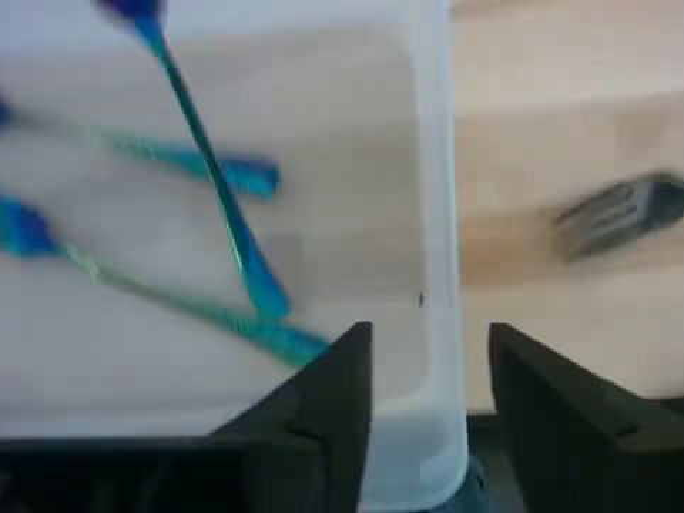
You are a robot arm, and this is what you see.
gripper-frame in-plane fingertip move to the dark grey metal fork seen at column 640, row 205:
Right by 4 in, up by 0 in
TCP lateral offset to the blue-teal spoon seen at column 258, row 282:
Left by 3 in
lens-to-dark grey metal fork seen at column 640, row 205 distance:
8 in
